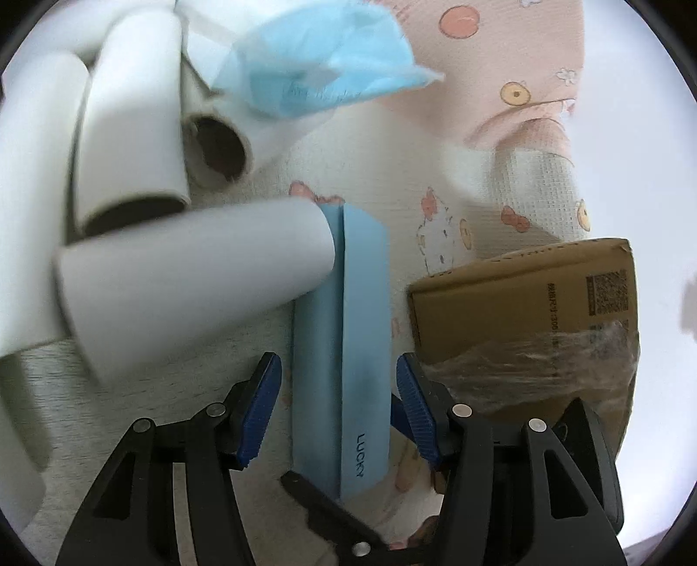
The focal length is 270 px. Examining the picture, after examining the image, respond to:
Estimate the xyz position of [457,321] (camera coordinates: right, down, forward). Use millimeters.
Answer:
(86, 25, 191)

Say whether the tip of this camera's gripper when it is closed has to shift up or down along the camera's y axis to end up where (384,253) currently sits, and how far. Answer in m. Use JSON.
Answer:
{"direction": "up", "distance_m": 0.055}

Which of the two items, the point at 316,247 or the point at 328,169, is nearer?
the point at 316,247

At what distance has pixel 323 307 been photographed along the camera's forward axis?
117 millimetres

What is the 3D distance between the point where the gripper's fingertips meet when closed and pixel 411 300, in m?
0.110

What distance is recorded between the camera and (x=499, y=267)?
0.168 metres

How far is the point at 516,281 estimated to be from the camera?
157 millimetres

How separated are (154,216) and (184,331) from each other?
36 millimetres

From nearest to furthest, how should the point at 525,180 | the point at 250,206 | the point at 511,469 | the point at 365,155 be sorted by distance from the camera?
the point at 511,469
the point at 250,206
the point at 365,155
the point at 525,180

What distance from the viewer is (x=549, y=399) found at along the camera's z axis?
14.3cm

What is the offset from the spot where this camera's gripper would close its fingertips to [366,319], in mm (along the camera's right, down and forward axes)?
(10, -20, -3)

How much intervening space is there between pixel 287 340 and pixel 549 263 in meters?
0.172

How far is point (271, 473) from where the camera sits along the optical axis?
4.14 inches

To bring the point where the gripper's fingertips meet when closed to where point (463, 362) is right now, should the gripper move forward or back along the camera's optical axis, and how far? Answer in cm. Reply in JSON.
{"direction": "forward", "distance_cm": 5.8}

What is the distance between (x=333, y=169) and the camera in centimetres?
16.8

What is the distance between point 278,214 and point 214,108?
4.7cm

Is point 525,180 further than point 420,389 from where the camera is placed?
Yes

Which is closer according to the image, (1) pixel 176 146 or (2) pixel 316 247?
(1) pixel 176 146

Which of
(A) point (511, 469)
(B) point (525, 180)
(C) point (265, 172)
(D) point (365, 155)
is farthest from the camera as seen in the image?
(B) point (525, 180)

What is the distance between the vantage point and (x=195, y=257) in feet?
0.218

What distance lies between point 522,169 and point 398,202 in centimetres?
32.0

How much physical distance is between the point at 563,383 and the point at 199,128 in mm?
252

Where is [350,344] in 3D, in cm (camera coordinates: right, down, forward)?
(0.3, 2.5, 11.8)

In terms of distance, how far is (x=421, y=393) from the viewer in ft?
0.285

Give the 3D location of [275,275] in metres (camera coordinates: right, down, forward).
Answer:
(-0.024, -0.005, 0.090)

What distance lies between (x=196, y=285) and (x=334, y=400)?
0.076 metres

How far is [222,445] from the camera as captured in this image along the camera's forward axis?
0.061 metres
